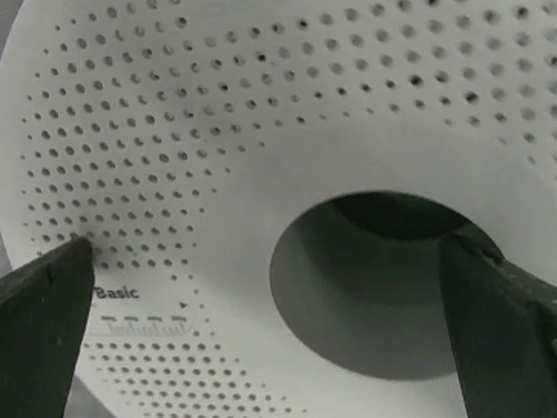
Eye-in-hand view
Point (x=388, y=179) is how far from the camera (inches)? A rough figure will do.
5 inches or so.
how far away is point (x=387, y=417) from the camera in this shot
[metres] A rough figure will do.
Roughly 0.16 metres.
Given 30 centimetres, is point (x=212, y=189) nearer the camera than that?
yep
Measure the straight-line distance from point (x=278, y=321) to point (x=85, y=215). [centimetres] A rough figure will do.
Best guess: 5 centimetres.
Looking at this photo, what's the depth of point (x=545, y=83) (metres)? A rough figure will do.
Close to 0.11 metres.
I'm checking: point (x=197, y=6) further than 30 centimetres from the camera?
nope
